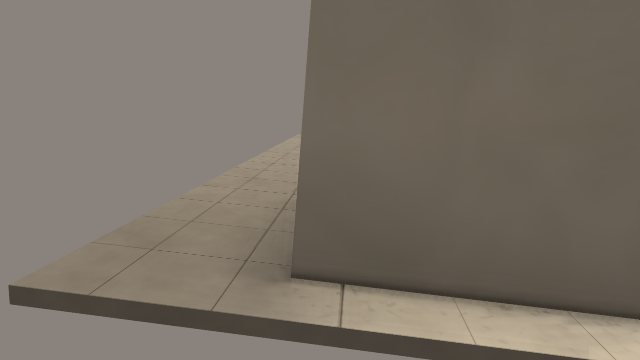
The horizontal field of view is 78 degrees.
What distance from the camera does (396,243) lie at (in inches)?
42.27

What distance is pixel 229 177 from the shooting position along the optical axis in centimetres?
237.3

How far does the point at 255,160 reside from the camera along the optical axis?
3.063m

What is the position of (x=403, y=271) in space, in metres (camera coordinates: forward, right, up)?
(1.087, 0.228, -0.250)

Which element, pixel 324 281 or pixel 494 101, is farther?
pixel 324 281

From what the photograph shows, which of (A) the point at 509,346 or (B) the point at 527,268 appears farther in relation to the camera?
(B) the point at 527,268

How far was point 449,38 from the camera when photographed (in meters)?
0.964

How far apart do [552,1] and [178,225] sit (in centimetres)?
133.1

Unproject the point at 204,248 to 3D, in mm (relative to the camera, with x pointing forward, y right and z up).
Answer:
(1277, -371, -220)

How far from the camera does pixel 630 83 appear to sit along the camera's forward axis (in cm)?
94.6

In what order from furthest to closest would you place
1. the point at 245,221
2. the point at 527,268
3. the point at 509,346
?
the point at 245,221
the point at 527,268
the point at 509,346

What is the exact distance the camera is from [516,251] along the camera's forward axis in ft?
3.437

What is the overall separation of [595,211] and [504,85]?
399 mm

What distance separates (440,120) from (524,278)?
0.481m

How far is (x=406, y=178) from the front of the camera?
103.8 cm

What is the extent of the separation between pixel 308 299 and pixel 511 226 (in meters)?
0.559

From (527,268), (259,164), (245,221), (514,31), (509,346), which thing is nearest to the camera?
(509,346)

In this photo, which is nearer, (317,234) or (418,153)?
(418,153)

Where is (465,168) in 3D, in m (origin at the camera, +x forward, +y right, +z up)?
(1.019, 0.373, 0.029)

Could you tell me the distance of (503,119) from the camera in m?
0.988

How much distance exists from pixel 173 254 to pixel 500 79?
1.033 meters

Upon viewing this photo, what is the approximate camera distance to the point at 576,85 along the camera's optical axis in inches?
37.71

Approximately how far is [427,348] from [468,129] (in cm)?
53.2
